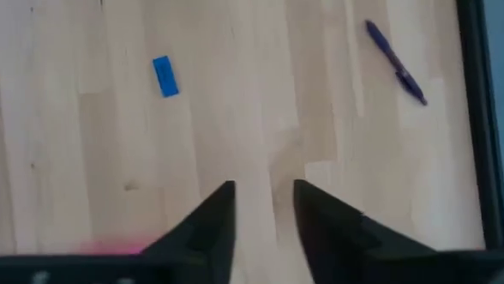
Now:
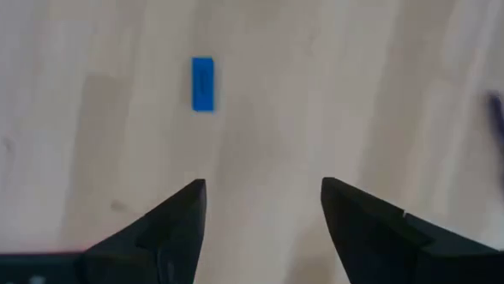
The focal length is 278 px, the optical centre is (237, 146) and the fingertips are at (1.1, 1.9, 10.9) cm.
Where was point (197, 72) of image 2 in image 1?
[158, 67]
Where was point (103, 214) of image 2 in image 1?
[119, 196]
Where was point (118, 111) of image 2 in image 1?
[109, 114]
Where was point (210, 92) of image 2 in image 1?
[172, 80]
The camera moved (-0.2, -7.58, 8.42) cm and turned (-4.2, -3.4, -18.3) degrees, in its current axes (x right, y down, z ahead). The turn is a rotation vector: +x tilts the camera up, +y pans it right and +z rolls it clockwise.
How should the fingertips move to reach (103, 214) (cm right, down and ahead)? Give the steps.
In image 1: (119, 196)
Lens distortion: small
Without the rotation = (119, 196) rotated by (4.2, 3.4, 18.3) degrees = (132, 139)
Disparity in y = 139 - 214 = -75 px
Pixels from centre = 139 - 146 = -7 px
Depth = (focal length × move down - pixels from centre × move ahead) / disparity = (278 × (-7.58) - (-7) × 8.42) / (-75) = (-2107.24 - (-58.94)) / (-75) = -2048.3 / (-75) = 27.3 cm
Right of the camera = (x - centre x) × depth / focal length = (103 - 237) × 27.3 / 278 = -13.2 cm
Down from the camera = (y - centre y) × depth / focal length = (214 - 146) × 27.3 / 278 = 6.7 cm
From the fingertips = (right, down, depth) - fingertips = (-13.2, 6.7, 27.3) - (1.1, 1.9, 10.9) = (-14.3, 4.8, 16.4) cm
Between the fingers? no
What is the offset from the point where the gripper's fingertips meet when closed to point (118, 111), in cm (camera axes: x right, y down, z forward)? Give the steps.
In image 1: (109, 114)
Lens distortion: small
Without the rotation = (109, 114) rotated by (4.2, 3.4, 18.3) degrees = (146, 59)
Disparity in y = 59 - 111 = -52 px
Pixels from centre = 59 - 146 = -87 px
Depth = (focal length × move down - pixels from centre × move ahead) / disparity = (278 × (-7.58) - (-87) × 8.42) / (-52) = (-2107.24 - (-732.54)) / (-52) = -1374.7 / (-52) = 26.4 cm
Right of the camera = (x - centre x) × depth / focal length = (118 - 237) × 26.4 / 278 = -11.3 cm
Down from the camera = (y - centre y) × depth / focal length = (111 - 146) × 26.4 / 278 = -3.3 cm
From the fingertips = (right, down, depth) - fingertips = (-11.3, -3.3, 26.4) - (1.1, 1.9, 10.9) = (-12.4, -5.2, 15.5) cm
Between the fingers? no
